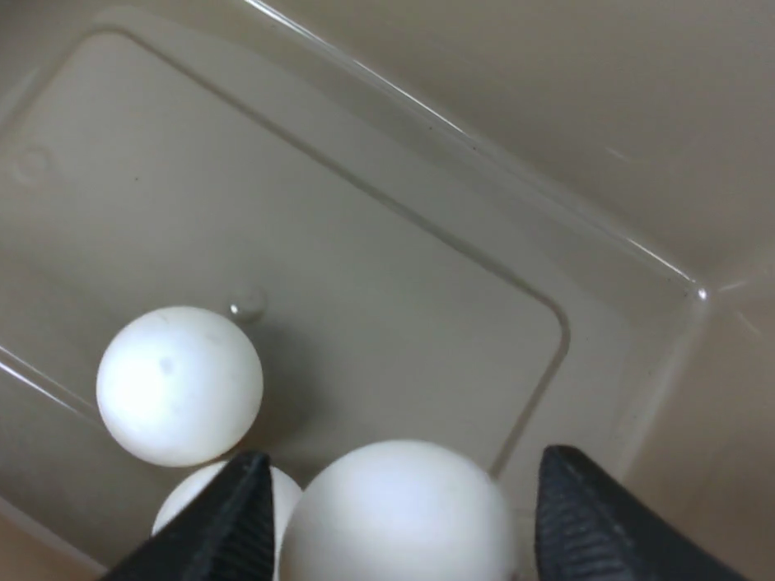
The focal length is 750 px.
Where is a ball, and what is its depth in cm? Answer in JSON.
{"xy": [181, 375], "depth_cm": 17.1}
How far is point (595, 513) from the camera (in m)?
0.092
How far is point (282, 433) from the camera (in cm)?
20.9
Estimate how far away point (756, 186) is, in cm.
19.9
